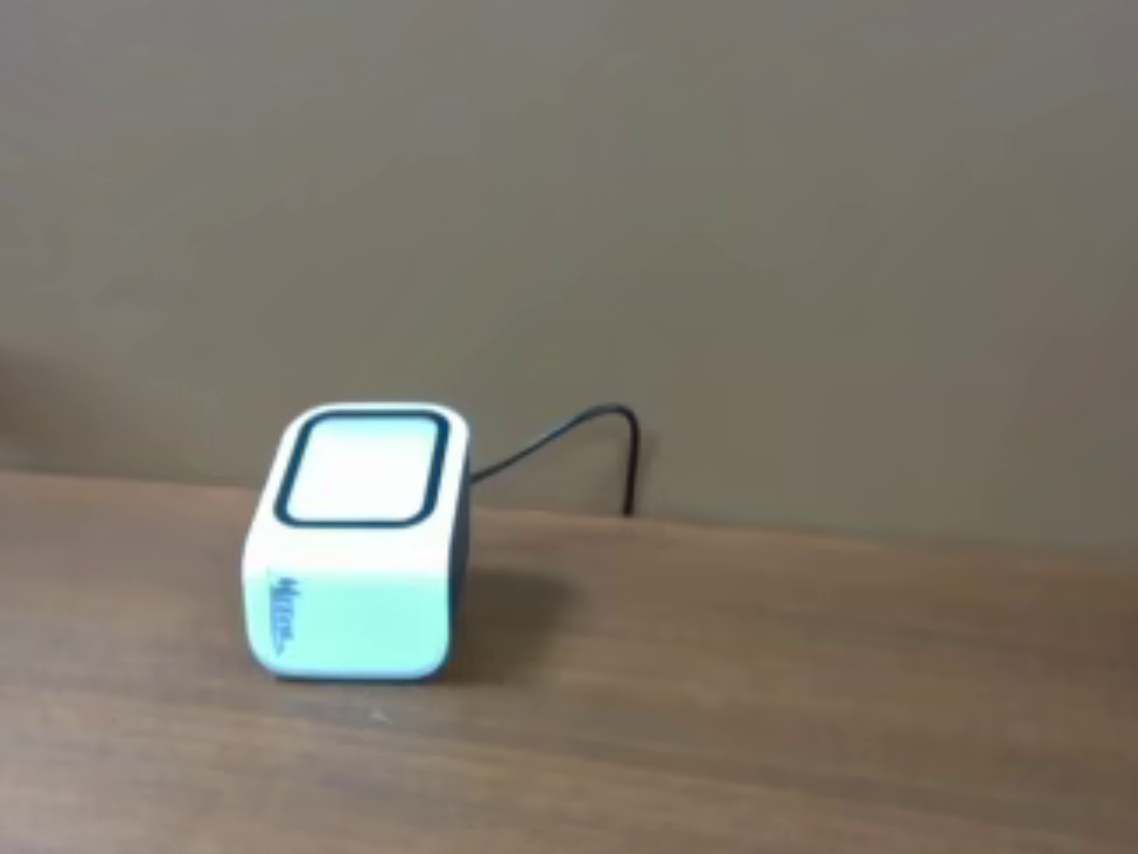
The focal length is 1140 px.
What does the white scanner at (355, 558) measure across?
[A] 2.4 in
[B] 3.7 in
[B]
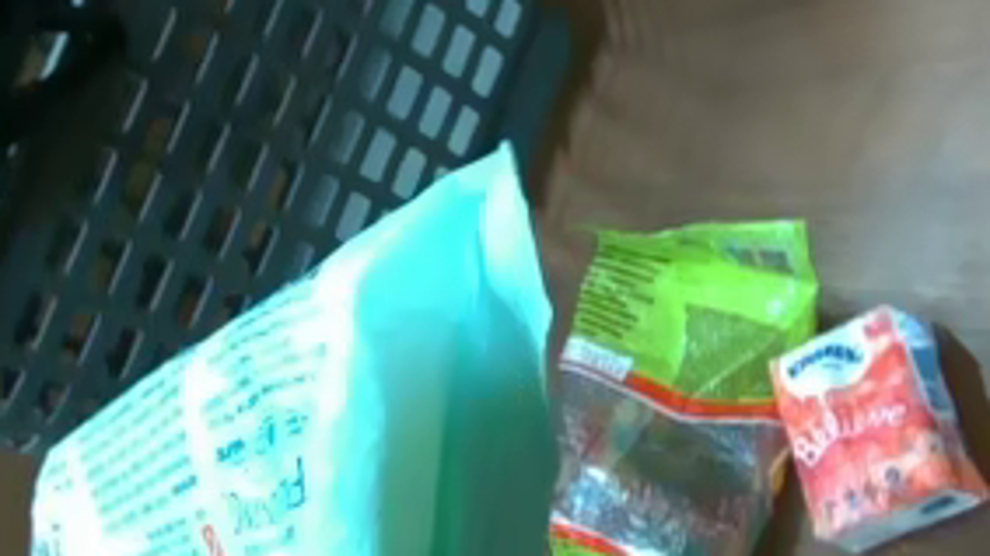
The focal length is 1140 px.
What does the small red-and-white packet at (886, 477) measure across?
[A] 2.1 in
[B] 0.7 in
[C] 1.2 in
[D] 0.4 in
[A]
